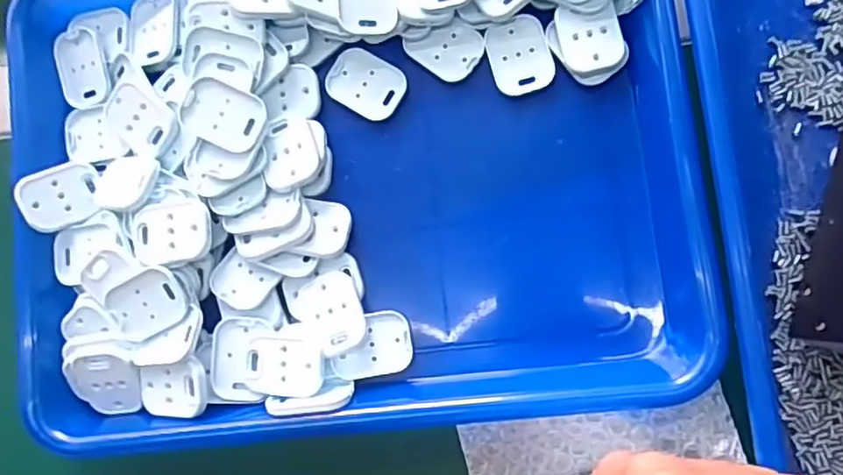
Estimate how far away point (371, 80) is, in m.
0.330
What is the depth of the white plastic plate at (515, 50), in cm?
32.4
